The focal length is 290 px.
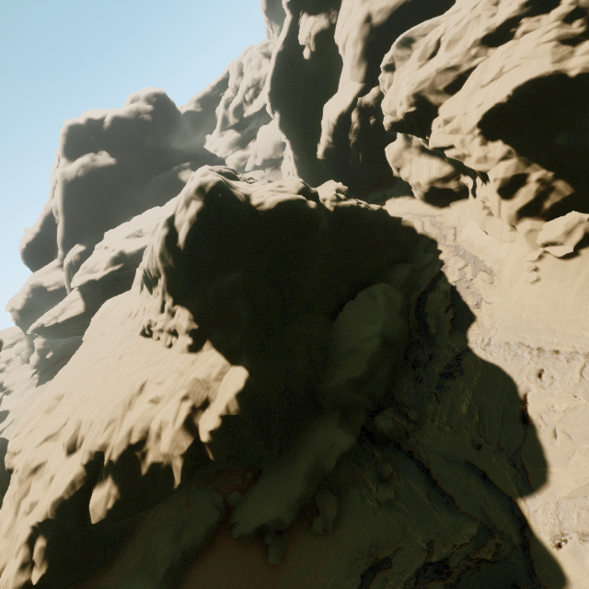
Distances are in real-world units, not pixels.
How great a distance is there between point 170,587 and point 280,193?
50.5 feet

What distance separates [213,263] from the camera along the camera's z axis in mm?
11852

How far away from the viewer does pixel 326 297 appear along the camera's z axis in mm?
17500

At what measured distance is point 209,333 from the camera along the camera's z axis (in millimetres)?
11906

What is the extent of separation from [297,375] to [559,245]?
469 inches

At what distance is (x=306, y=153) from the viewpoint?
39.1 metres

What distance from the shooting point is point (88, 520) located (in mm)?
11164

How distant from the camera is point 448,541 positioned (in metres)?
8.02

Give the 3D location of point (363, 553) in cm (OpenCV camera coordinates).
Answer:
(211, 786, 894)

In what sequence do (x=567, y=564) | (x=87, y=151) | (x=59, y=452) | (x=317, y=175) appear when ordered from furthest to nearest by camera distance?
(x=87, y=151), (x=317, y=175), (x=59, y=452), (x=567, y=564)

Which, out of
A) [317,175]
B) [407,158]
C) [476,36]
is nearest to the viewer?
[476,36]

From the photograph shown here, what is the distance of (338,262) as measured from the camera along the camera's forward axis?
17672mm

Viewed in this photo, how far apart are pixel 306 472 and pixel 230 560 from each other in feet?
12.7

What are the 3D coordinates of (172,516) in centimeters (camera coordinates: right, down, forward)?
(-490, 893, 1183)

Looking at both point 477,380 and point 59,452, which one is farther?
point 59,452

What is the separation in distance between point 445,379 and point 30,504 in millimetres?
18265

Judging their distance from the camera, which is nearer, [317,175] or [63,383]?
[63,383]

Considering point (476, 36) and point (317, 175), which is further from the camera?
point (317, 175)

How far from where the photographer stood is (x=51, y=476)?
12.5 m

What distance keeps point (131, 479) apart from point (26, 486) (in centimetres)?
760

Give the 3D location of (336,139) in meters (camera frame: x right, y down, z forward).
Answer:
(4.61, -17.08, 32.44)

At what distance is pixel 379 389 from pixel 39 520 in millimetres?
14694

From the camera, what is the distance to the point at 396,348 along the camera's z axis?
13.1 metres
